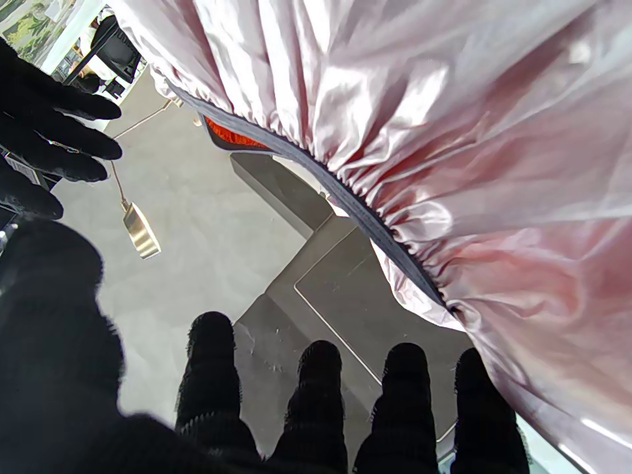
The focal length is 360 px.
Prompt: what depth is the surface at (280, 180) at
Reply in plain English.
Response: The surface at (280, 180) appears at a camera distance of 789 mm.

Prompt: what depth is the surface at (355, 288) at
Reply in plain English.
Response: The surface at (355, 288) appears at a camera distance of 591 mm.

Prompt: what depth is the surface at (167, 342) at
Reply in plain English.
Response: The surface at (167, 342) appears at a camera distance of 750 mm.

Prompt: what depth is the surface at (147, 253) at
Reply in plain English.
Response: The surface at (147, 253) appears at a camera distance of 895 mm.

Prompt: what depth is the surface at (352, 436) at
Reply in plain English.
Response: The surface at (352, 436) appears at a camera distance of 513 mm.

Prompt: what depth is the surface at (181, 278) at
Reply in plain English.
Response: The surface at (181, 278) appears at a camera distance of 808 mm.

